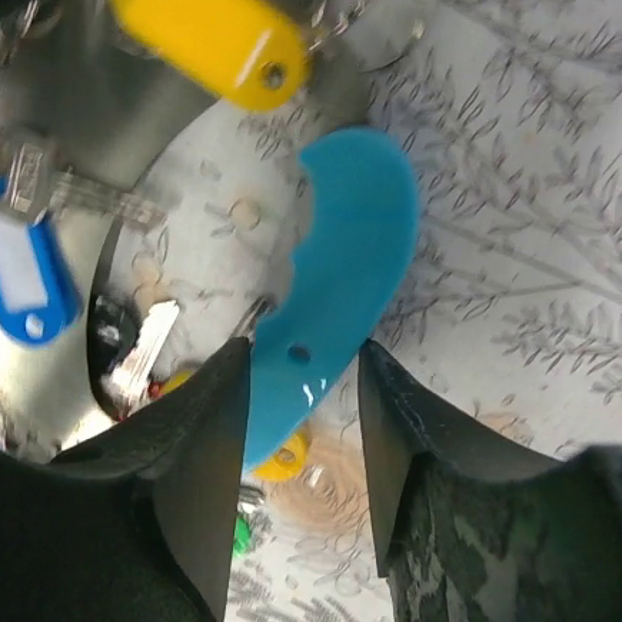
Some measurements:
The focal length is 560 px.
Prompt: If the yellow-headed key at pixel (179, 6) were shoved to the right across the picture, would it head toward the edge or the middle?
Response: The middle.

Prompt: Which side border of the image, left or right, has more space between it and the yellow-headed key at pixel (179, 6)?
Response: Right.

